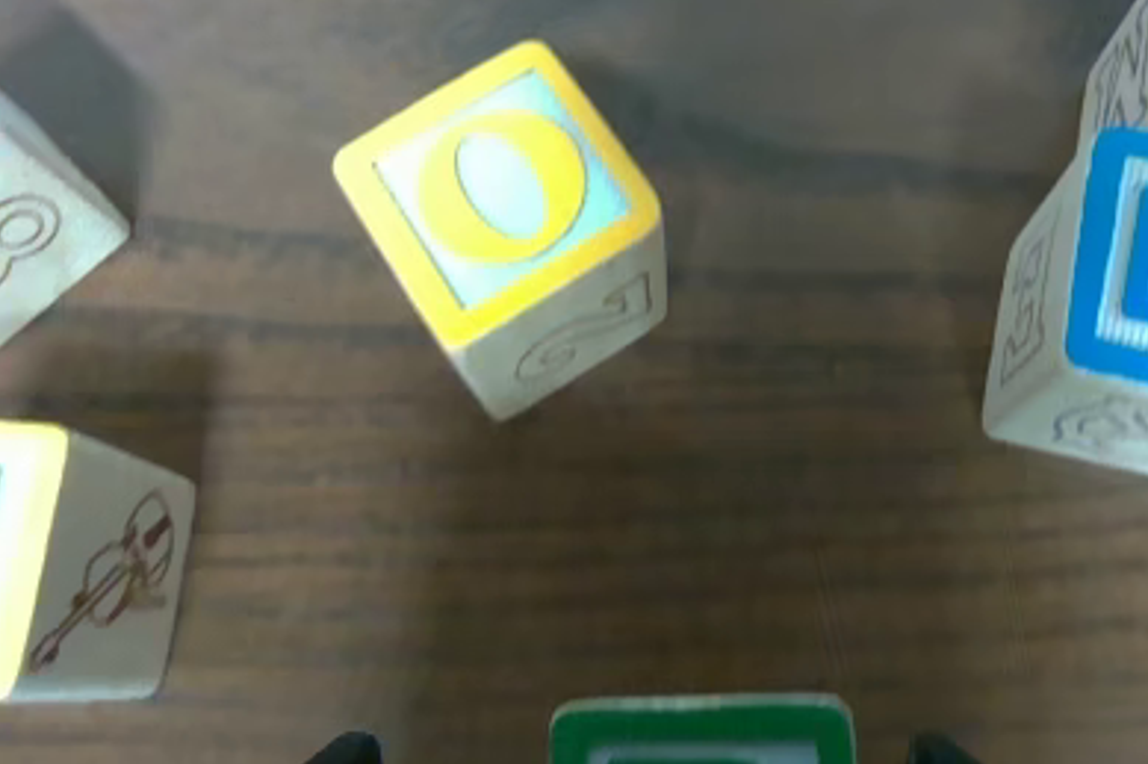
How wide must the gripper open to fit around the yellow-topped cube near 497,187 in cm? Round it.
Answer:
3
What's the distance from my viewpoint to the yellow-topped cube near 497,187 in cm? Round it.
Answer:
11
